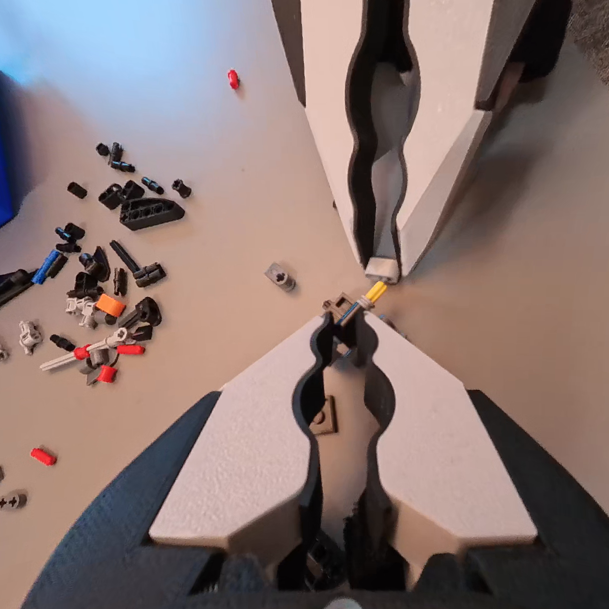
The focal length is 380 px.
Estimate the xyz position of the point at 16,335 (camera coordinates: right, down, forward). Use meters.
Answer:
(-0.174, 0.024, 0.260)

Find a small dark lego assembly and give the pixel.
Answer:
(340, 306)

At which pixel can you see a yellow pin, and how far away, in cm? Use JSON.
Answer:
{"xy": [375, 292], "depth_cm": 15.3}

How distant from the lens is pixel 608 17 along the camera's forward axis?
3.345 feet

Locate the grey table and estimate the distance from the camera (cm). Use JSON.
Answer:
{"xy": [533, 345], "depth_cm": 13.7}

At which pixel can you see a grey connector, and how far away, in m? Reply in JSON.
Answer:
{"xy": [281, 278], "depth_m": 0.192}

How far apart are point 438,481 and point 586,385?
0.320 ft

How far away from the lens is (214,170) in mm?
244

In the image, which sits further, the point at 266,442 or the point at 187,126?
the point at 187,126

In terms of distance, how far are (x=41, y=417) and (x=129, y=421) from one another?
0.063 m

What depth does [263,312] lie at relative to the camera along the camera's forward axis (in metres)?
0.193

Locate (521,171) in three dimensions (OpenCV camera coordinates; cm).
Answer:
(9.6, -5.5, 16.7)

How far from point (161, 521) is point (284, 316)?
0.420ft

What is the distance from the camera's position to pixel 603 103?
163 millimetres

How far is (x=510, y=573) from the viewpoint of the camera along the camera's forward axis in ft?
0.162

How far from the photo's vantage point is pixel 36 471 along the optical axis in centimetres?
21.3

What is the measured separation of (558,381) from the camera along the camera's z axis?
12.9 centimetres

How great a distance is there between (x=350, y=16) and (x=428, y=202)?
62 mm

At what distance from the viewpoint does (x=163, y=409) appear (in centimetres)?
19.5
